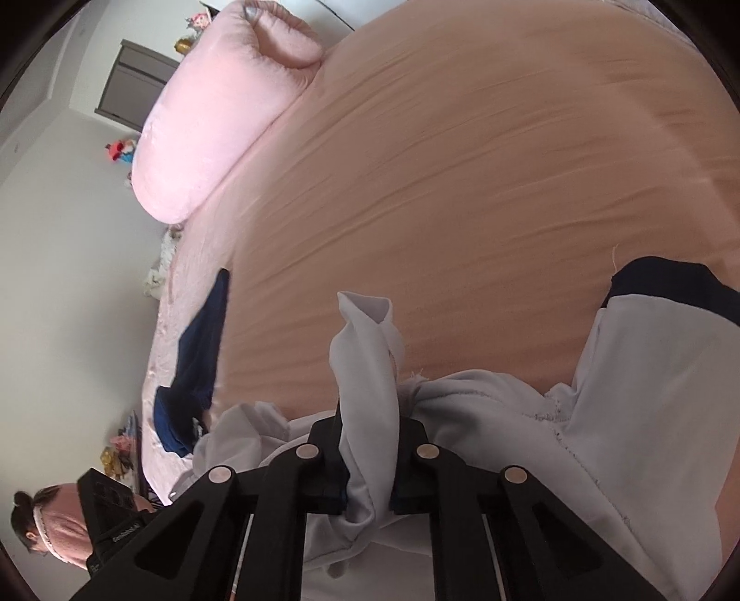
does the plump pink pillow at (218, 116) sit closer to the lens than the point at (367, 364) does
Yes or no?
no
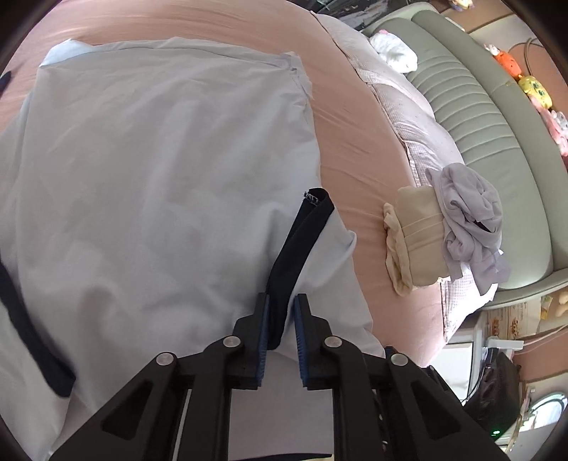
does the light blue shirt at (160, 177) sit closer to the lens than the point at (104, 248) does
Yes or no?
no
